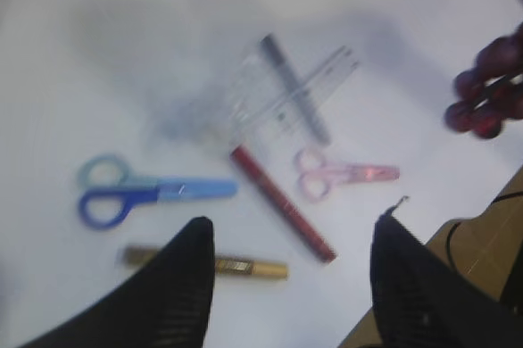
**Report fingertip-to-blue scissors located at x=147, y=194 range.
A: 249 millimeters
B: 93 millimeters
C: 152 millimeters**
A

